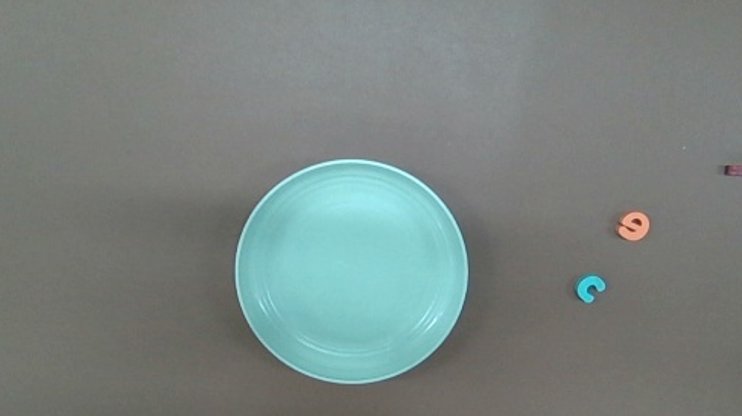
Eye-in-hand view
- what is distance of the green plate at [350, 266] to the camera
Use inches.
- I'd say 20.4 inches.
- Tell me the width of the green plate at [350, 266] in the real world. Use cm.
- 19.6 centimeters
